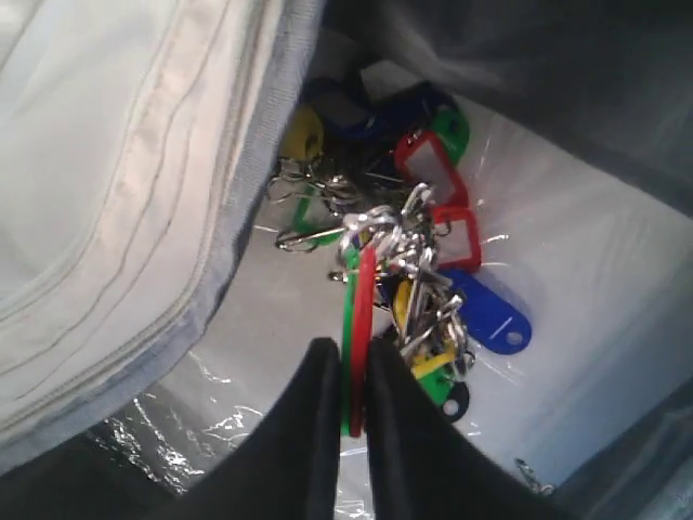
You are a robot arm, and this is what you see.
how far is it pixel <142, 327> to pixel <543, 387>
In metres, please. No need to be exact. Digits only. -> 0.16
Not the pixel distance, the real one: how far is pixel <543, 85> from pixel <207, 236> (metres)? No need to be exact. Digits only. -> 0.11
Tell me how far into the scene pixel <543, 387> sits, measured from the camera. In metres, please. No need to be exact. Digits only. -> 0.22
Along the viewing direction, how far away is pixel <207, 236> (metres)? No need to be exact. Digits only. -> 0.17
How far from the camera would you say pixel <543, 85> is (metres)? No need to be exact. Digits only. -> 0.16
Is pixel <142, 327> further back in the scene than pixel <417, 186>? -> No.
